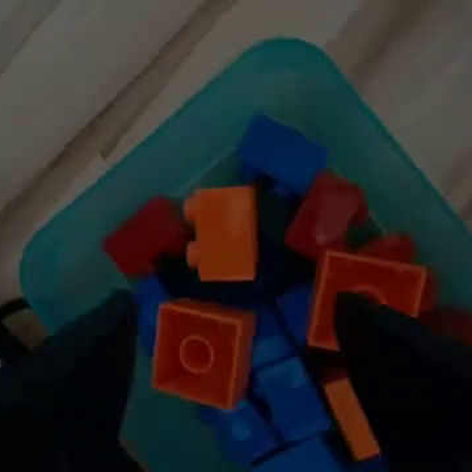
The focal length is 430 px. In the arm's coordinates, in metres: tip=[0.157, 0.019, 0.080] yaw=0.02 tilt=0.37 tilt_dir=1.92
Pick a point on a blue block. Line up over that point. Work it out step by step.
Blue block: pixel (277, 151)
Spot straight below the gripper: (248, 288)
Offset right in the image: about 0.012 m
Offset up in the image: about 0.053 m
Image right, in the arm's axes = (cos(yaw), sin(yaw)) = (cos(0.02), sin(0.02)) = (1.000, 0.020)
Image up, in the arm's axes = (-sin(yaw), cos(yaw)) = (-0.020, 1.000)
Move = offset right * image right + offset up * image up = 0.012 * (1.000, 0.020) + 0.053 * (-0.020, 1.000) = (0.011, 0.053) m
Goal = tip + move = (0.157, 0.019) + (0.011, 0.053) = (0.168, 0.072) m
Distance to move = sqrt(0.011^2 + 0.053^2) = 0.054 m
Lined up before moving (within 0.02 m)? 0.054 >= 0.02, so no
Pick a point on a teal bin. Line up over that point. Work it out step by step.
Teal bin: pixel (283, 83)
Spot straight below the gripper: (248, 288)
Offset right in the image: about 0.013 m
Offset up in the image: about 0.074 m
Image right, in the arm's axes = (cos(yaw), sin(yaw)) = (cos(0.02), sin(0.02)) = (1.000, 0.020)
Image up, in the arm's axes = (-sin(yaw), cos(yaw)) = (-0.020, 1.000)
Move = offset right * image right + offset up * image up = 0.013 * (1.000, 0.020) + 0.074 * (-0.020, 1.000) = (0.012, 0.074) m
Goal = tip + move = (0.157, 0.019) + (0.012, 0.074) = (0.169, 0.093) m
Distance to move = sqrt(0.012^2 + 0.074^2) = 0.075 m
Lined up before moving (within 0.02 m)? 0.075 >= 0.02, so no
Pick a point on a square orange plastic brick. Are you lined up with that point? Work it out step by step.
Square orange plastic brick: pixel (205, 329)
Spot straight below the gripper: (248, 288)
Offset right in the image: about -0.015 m
Offset up in the image: about -0.014 m
Image right, in the arm's axes = (cos(yaw), sin(yaw)) = (cos(0.02), sin(0.02)) = (1.000, 0.020)
Image up, in the arm's axes = (-sin(yaw), cos(yaw)) = (-0.020, 1.000)
Move = offset right * image right + offset up * image up = -0.015 * (1.000, 0.020) + (-0.014) * (-0.020, 1.000) = (-0.015, -0.014) m
Goal = tip + move = (0.157, 0.019) + (-0.015, -0.014) = (0.142, 0.005) m
Distance to move = sqrt((-0.015)^2 + (-0.014)^2) = 0.021 m
Lined up (within 0.02 m)? 0.021 >= 0.02, so no
